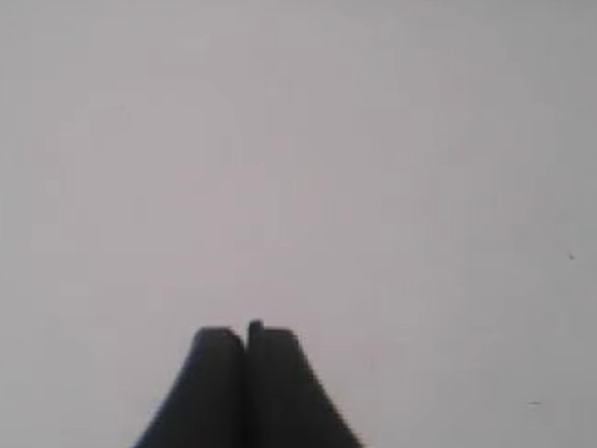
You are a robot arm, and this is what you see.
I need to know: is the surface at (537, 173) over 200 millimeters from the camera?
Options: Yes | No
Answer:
Yes
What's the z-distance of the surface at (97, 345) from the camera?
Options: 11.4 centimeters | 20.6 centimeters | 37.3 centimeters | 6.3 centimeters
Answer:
37.3 centimeters
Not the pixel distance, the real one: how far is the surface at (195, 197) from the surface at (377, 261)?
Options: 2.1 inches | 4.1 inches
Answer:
4.1 inches
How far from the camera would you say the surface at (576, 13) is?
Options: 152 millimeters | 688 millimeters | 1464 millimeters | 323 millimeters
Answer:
688 millimeters
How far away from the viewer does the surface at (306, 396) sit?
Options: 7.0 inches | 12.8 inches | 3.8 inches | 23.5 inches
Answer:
3.8 inches
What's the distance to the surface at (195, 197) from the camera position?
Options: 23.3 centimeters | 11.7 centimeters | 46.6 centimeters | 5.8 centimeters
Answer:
46.6 centimeters
